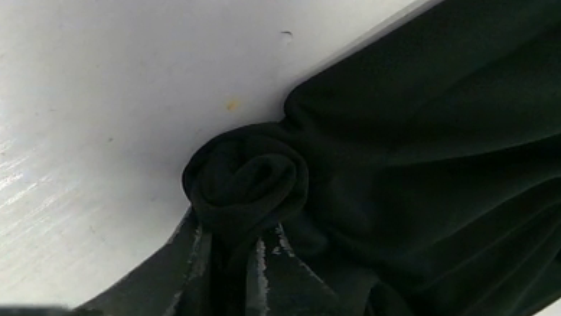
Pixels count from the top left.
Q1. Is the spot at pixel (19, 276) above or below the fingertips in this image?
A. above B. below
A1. B

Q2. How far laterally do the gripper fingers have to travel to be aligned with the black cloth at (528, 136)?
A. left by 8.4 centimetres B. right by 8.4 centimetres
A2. B

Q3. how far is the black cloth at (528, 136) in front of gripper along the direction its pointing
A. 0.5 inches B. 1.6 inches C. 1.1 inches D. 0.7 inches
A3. C

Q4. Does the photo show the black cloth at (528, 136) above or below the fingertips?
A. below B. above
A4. B

